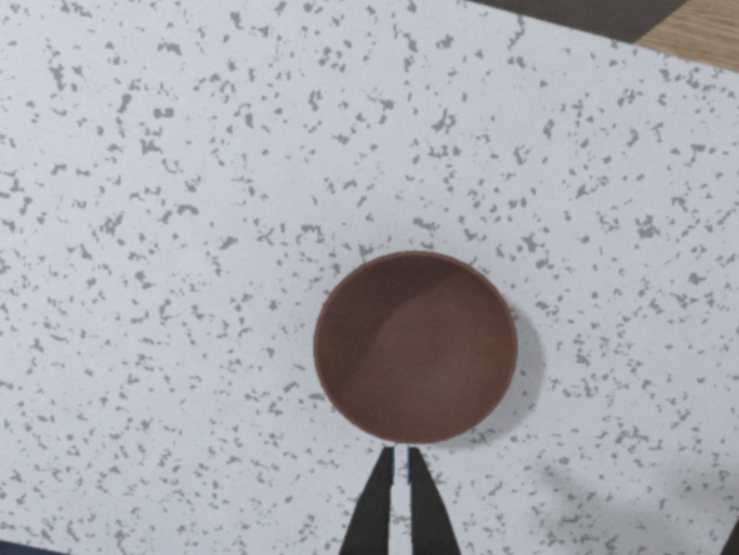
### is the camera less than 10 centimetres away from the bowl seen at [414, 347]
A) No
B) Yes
A)

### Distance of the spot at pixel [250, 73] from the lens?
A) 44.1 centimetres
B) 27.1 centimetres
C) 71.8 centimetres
B)

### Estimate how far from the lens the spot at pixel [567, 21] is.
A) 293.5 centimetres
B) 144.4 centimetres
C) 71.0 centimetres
C)

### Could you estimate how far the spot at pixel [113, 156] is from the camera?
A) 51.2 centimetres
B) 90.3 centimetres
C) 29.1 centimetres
C)

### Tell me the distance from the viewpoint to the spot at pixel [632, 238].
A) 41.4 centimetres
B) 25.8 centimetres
B)

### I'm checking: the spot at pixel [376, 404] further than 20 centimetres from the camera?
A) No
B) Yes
B)

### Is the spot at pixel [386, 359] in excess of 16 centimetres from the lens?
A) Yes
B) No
A)

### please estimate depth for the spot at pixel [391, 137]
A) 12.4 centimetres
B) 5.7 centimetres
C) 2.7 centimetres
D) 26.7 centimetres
D)

